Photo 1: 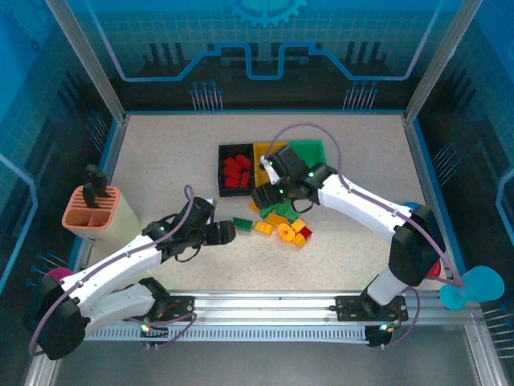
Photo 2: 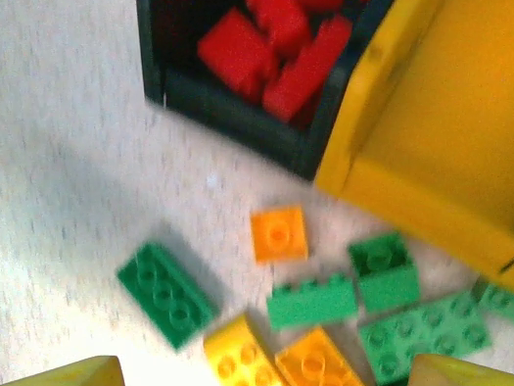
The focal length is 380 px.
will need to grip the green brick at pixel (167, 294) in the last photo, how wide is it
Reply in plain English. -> Maybe 3.5 cm.
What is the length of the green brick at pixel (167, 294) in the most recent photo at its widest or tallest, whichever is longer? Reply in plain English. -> Estimated 6.4 cm.
